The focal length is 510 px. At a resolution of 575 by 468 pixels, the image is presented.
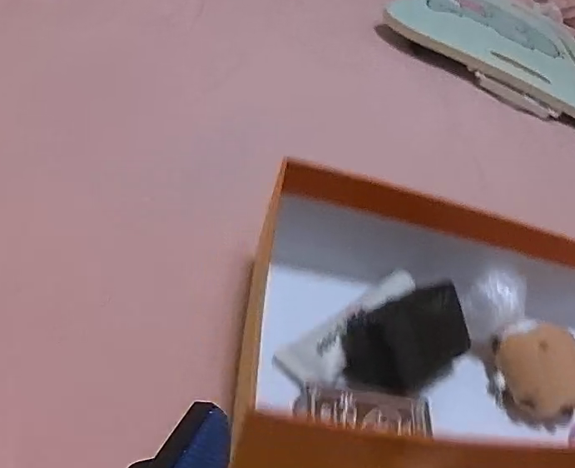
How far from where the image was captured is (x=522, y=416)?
231 millimetres

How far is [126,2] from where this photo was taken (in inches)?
19.55

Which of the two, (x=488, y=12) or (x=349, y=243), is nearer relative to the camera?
(x=349, y=243)

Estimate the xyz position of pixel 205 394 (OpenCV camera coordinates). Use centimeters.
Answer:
(-3.6, 6.5, 20.6)

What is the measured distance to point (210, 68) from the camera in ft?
1.386

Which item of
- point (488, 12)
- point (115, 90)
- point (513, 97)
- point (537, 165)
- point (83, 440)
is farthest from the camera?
point (488, 12)

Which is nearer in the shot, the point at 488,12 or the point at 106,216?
the point at 106,216

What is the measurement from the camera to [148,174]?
0.303 meters

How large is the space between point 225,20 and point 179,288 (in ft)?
1.219

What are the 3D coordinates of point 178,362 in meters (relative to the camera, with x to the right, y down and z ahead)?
(-0.049, 0.054, 0.215)

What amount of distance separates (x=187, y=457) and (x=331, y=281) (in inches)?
7.35

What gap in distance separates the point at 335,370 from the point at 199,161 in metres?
0.166

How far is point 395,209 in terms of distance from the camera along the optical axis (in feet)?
0.802

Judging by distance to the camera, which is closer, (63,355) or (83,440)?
(83,440)

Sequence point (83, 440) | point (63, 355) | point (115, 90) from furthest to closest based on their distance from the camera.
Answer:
point (115, 90) → point (63, 355) → point (83, 440)

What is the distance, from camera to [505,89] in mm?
570

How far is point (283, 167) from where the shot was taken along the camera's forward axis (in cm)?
22.5

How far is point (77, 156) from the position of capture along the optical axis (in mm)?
299

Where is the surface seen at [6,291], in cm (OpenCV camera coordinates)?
(-13.5, 2.4, 21.7)

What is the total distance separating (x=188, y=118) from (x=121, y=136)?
0.055 metres

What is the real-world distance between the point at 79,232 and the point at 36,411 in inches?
4.00

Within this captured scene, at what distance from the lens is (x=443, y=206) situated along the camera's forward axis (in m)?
0.241

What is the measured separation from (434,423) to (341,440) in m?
0.092
